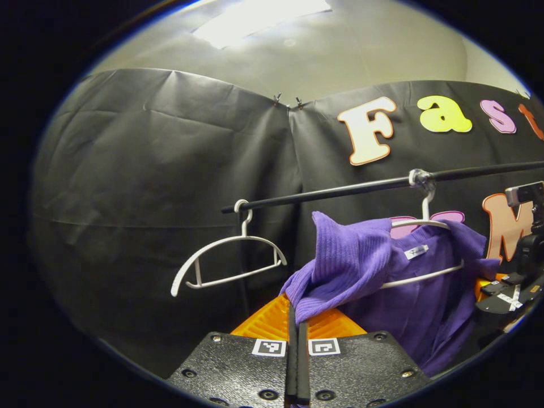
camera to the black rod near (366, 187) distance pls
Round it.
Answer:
0.25 m
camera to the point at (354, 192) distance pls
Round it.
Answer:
0.27 m
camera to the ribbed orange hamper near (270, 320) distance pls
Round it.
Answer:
0.09 m
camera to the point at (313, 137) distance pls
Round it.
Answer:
0.78 m
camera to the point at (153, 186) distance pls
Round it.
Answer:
0.39 m
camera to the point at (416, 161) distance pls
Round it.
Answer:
0.46 m
